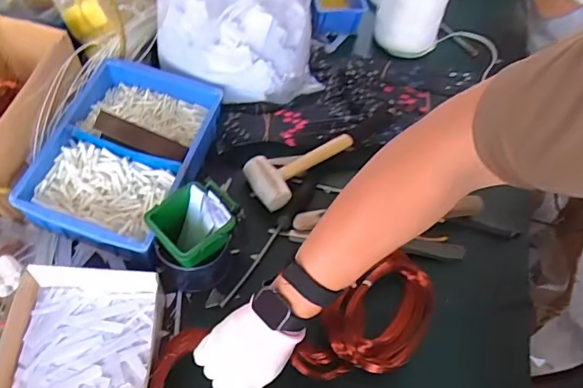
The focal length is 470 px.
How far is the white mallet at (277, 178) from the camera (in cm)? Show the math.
Opposite edges: (265, 208), (350, 134)
True span ≈ 17.3 cm
Span in pixels = √((350 - 265)² + (208 - 134)²) = 113 px
Distance = focal length × true span / span in pixels = 470 × 17.3 / 113 = 72.0 cm
